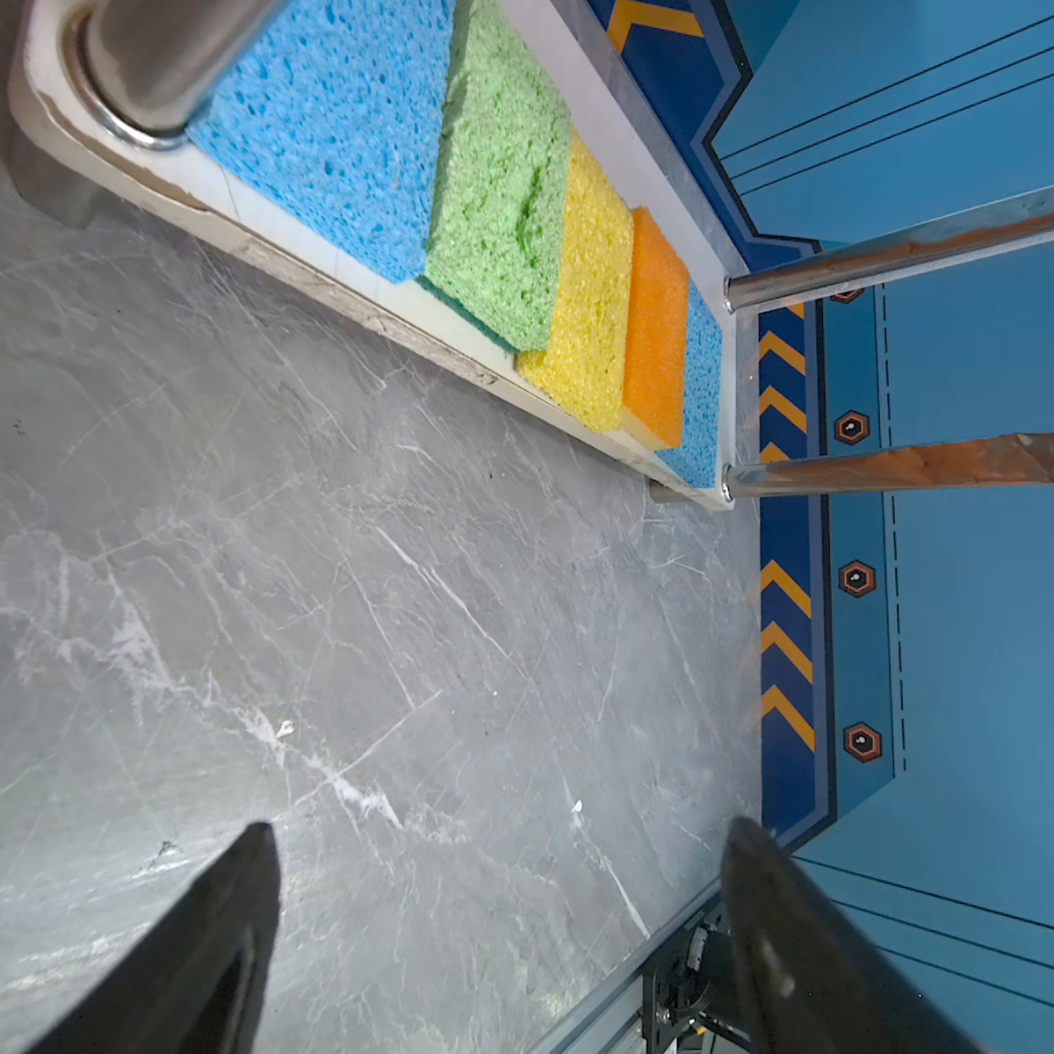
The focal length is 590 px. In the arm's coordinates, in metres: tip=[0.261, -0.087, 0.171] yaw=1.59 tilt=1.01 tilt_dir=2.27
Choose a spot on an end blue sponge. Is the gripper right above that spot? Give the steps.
End blue sponge: at (323, 119)
Where the gripper would land: (112, 719)
Offset right in the image ≈ 0.018 m
Offset up in the image ≈ 0.168 m
Image right, in the arm's axes = (cos(yaw), sin(yaw)) = (cos(1.59), sin(1.59)) = (-0.019, 1.000)
Image up, in the arm's axes = (-sin(yaw), cos(yaw)) = (-1.000, -0.019)
Move = offset right × image right + offset up × image up = 0.018 × (-0.019, 1.000) + 0.168 × (-1.000, -0.019) = (-0.168, 0.015) m
New position = tip + move = (0.261, -0.087) + (-0.168, 0.015) = (0.093, -0.072) m
Length of the move = √((-0.168)² + 0.015²) = 0.169 m
Lined up (within 0.02 m)? 0.169 ≥ 0.02, so no
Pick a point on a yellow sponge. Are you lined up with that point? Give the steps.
Yellow sponge: at (574, 367)
Where the gripper would land: (112, 719)
Offset right in the image ≈ 0.154 m
Offset up in the image ≈ 0.133 m
Image right, in the arm's axes = (cos(yaw), sin(yaw)) = (cos(1.59), sin(1.59)) = (-0.019, 1.000)
Image up, in the arm's axes = (-sin(yaw), cos(yaw)) = (-1.000, -0.019)
Move = offset right × image right + offset up × image up = 0.154 × (-0.019, 1.000) + 0.133 × (-1.000, -0.019) = (-0.136, 0.151) m
New position = tip + move = (0.261, -0.087) + (-0.136, 0.151) = (0.125, 0.064) m
Length of the move = √((-0.136)² + 0.151²) = 0.203 m
Lined up (within 0.02 m)? 0.203 ≥ 0.02, so no
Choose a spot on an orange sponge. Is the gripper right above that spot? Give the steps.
Orange sponge: at (651, 415)
Where the gripper would land: (112, 719)
Offset right in the image ≈ 0.232 m
Offset up in the image ≈ 0.128 m
Image right, in the arm's axes = (cos(yaw), sin(yaw)) = (cos(1.59), sin(1.59)) = (-0.019, 1.000)
Image up, in the arm's axes = (-sin(yaw), cos(yaw)) = (-1.000, -0.019)
Move = offset right × image right + offset up × image up = 0.232 × (-0.019, 1.000) + 0.128 × (-1.000, -0.019) = (-0.132, 0.230) m
New position = tip + move = (0.261, -0.087) + (-0.132, 0.230) = (0.129, 0.143) m
Length of the move = √((-0.132)² + 0.230²) = 0.265 m
Lined up (within 0.02 m)? 0.265 ≥ 0.02, so no
